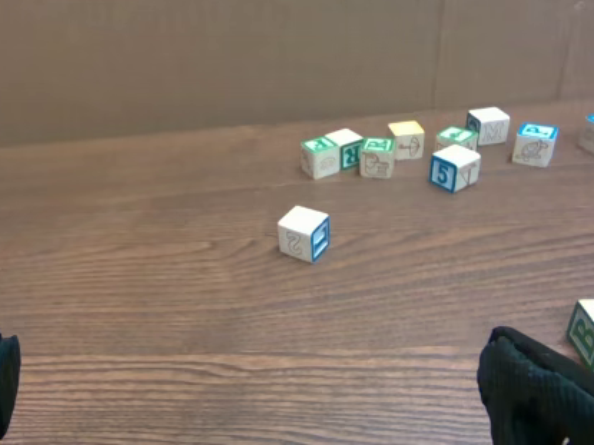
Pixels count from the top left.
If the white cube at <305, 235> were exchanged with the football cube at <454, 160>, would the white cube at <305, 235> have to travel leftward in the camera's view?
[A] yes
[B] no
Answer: [B] no
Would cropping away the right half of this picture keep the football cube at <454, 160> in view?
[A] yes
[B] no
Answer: [B] no
